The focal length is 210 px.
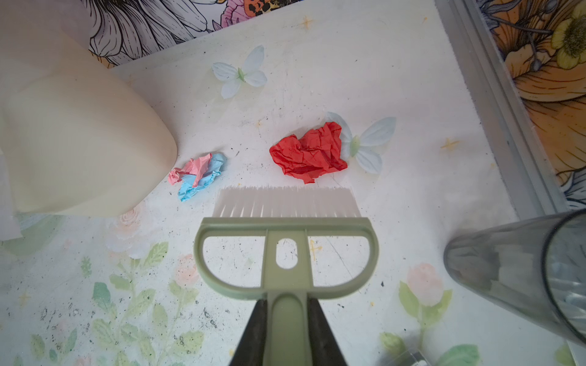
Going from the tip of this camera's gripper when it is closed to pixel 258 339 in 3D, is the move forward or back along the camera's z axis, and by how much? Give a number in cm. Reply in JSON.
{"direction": "back", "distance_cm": 2.9}

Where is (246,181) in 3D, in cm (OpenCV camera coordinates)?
(-6.6, -1.9, 33.0)

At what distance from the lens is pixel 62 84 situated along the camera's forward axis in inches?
7.73

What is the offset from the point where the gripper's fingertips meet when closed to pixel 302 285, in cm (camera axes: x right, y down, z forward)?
(0.7, -1.5, -0.9)

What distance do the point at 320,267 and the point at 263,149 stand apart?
19.1 cm

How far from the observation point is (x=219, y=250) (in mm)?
316

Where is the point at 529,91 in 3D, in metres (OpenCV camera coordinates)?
(0.360, -0.143, 0.305)

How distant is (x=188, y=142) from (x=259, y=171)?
0.489ft

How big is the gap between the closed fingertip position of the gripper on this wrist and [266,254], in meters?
0.026

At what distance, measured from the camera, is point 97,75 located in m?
0.250

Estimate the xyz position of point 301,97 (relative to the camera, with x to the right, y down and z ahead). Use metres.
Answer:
(0.024, -0.149, 0.340)

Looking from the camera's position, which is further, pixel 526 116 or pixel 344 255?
pixel 526 116

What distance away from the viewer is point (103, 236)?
365 millimetres

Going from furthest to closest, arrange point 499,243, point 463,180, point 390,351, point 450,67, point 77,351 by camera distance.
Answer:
point 77,351 → point 450,67 → point 463,180 → point 390,351 → point 499,243

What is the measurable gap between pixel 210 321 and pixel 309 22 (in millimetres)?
489

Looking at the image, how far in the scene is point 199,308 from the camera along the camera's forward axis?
11.97 inches

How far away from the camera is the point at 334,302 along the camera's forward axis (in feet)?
0.882

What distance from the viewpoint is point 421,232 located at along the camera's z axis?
26.5 centimetres

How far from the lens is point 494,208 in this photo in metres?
0.254

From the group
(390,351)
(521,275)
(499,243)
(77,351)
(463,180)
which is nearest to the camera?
(521,275)

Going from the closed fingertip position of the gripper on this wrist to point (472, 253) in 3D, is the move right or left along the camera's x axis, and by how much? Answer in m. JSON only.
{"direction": "right", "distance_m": 0.176}

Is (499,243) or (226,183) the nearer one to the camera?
(499,243)

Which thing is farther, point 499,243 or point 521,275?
point 499,243

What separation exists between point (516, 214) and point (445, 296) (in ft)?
0.421

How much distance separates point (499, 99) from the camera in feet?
0.975

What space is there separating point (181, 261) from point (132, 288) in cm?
9.4

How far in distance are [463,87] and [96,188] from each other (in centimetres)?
52.6
